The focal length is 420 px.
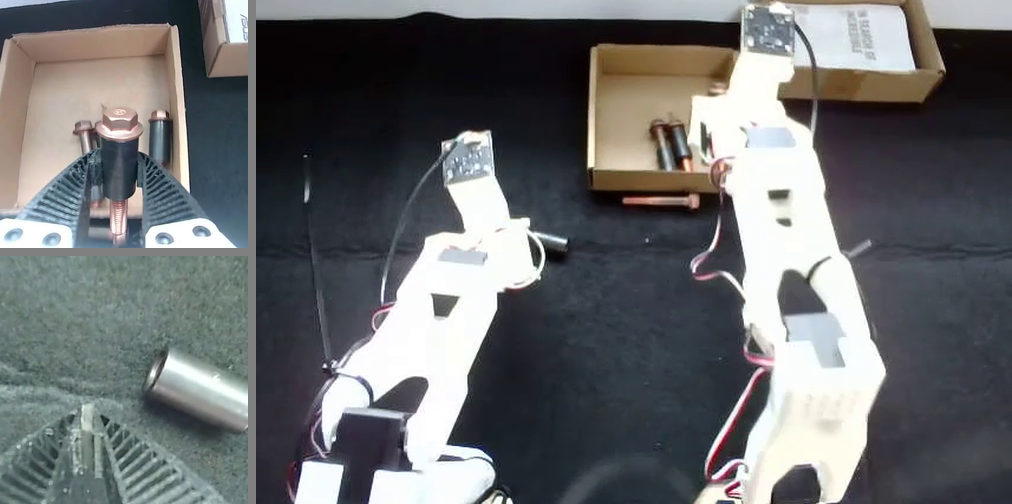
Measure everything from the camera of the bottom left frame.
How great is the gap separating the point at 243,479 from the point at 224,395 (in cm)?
3.5

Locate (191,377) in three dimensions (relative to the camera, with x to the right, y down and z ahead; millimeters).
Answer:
(20, -1, 126)

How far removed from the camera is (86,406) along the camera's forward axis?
0.131 m

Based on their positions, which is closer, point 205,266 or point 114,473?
point 114,473

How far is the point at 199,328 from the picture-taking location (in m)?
0.141

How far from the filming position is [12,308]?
0.131 m

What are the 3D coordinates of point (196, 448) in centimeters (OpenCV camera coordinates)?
(2.4, 2.3, 14.2)

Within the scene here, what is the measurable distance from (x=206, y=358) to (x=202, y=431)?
0.080 ft

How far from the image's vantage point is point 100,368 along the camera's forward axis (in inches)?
5.36

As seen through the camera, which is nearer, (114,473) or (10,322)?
(114,473)

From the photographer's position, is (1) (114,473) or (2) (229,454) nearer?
(1) (114,473)

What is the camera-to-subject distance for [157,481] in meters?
0.099

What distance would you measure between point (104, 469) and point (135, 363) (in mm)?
38

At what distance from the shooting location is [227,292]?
142 mm

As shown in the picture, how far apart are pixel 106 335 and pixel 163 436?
3.8 centimetres

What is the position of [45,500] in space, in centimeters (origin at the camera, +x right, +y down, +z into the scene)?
(-1.7, 2.6, 9.4)

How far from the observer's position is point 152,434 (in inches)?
5.50

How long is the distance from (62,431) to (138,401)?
31mm

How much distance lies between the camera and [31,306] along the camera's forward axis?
13.2 cm

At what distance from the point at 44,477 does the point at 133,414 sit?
0.046 m

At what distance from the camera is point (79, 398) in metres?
0.136
